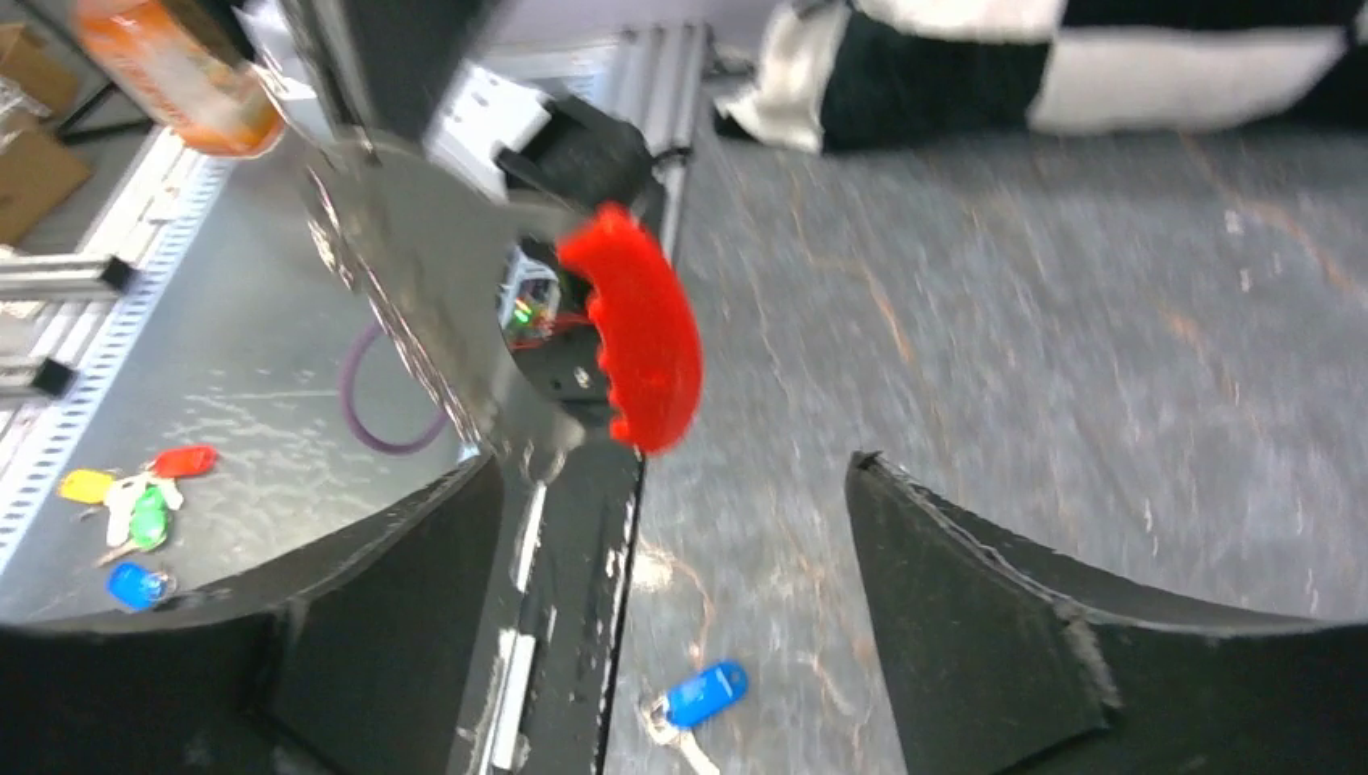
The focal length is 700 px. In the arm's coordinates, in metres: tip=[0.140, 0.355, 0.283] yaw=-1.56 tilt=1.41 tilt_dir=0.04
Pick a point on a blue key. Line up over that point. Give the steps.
Blue key: pixel (710, 693)
Where the gripper would land: (755, 666)
Error right in the image ≈ -0.024 m
Error up in the image ≈ -0.015 m
Image right, in the arm's axes = (cos(yaw), sin(yaw)) = (cos(-1.56), sin(-1.56)) = (0.011, -1.000)
Image up, in the arm's axes = (-sin(yaw), cos(yaw)) = (1.000, 0.011)
Move = error right × image right + error up × image up = -0.024 × (0.011, -1.000) + (-0.015) × (1.000, 0.011) = (-0.015, 0.024) m
New position = tip + move = (0.140, 0.355) + (-0.015, 0.024) = (0.125, 0.379) m
Distance to move = √((-0.015)² + 0.024²) = 0.028 m
Lined up before moving (within 0.02 m)? 0.028 ≥ 0.02, so no
